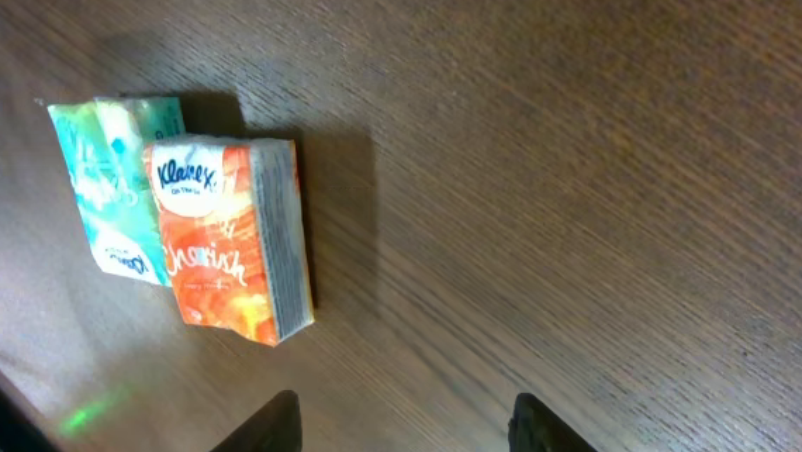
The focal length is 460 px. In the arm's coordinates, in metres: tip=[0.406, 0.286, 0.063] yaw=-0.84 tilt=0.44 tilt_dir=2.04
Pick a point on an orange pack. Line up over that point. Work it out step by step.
Orange pack: at (225, 180)
Going straight down, the gripper lands at: (492, 289)
Offset right in the image ≈ -0.086 m
Offset up in the image ≈ 0.036 m
Image right, in the arm's axes = (cos(yaw), sin(yaw)) = (cos(-0.84), sin(-0.84)) = (0.667, -0.745)
Image up, in the arm's axes = (-sin(yaw), cos(yaw)) = (0.745, 0.667)
Move = offset right × image right + offset up × image up = -0.086 × (0.667, -0.745) + 0.036 × (0.745, 0.667) = (-0.031, 0.088) m
Target = tip + move = (0.406, 0.286) + (-0.031, 0.088) = (0.375, 0.374) m
Distance to move = √((-0.031)² + 0.088²) = 0.093 m
Already lined up (within 0.02 m)? 0.093 ≥ 0.02, so no
